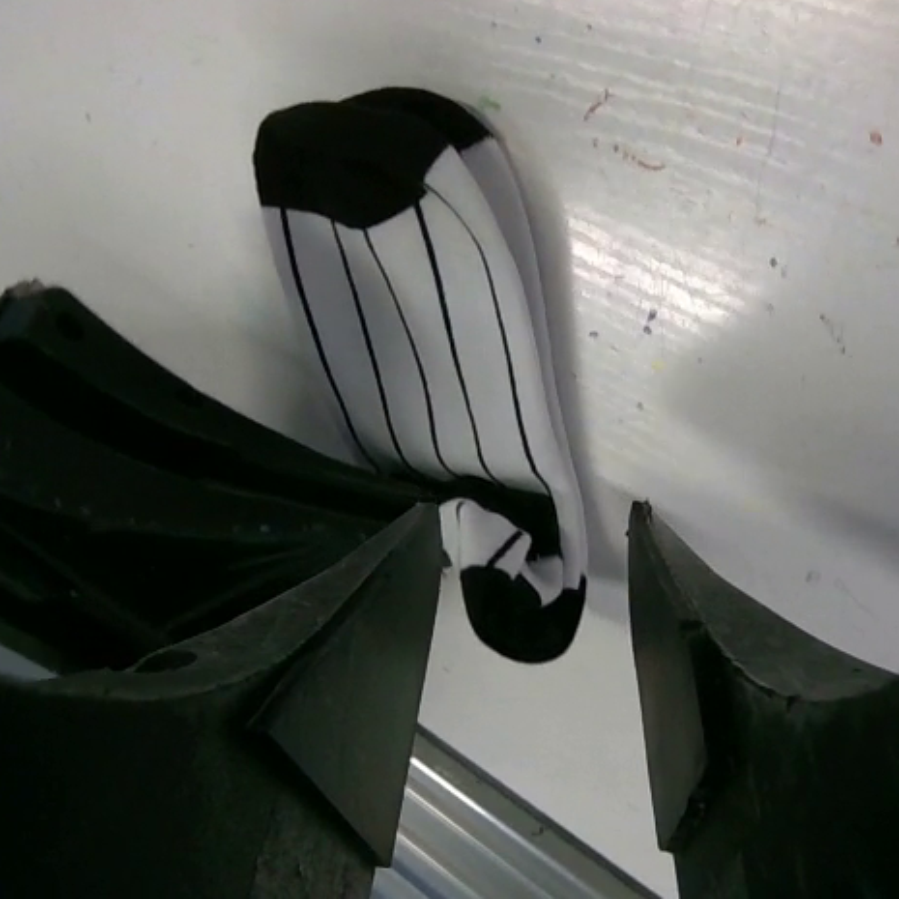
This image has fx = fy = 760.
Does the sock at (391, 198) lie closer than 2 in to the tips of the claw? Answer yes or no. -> no
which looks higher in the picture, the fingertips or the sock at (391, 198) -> the sock at (391, 198)
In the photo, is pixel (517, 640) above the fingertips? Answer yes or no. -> no
